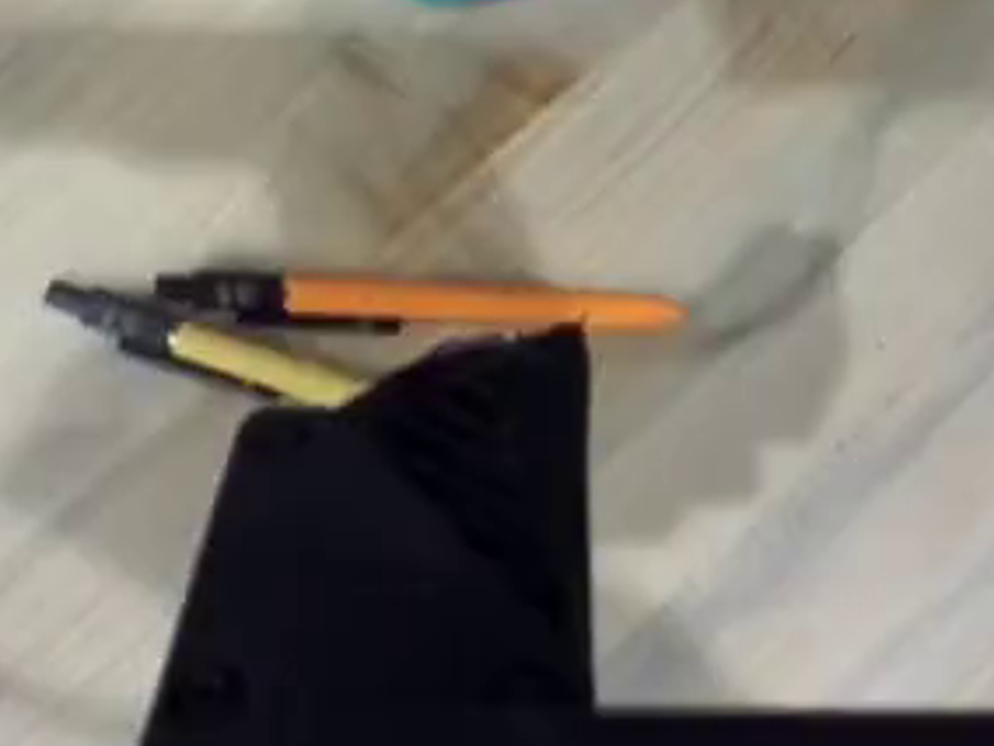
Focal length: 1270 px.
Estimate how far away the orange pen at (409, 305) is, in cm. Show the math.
Physical size: about 14.4 cm
Edges: (155, 293), (679, 319)
Size in the image = sqrt((679 - 155)^2 + (319 - 293)^2) = 525 px
Depth = focal length * physical size / size in the image = 1270 * 14.4 / 525 = 34.8 cm
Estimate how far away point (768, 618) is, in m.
0.390
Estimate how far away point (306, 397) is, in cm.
34.2
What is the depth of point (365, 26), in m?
0.348
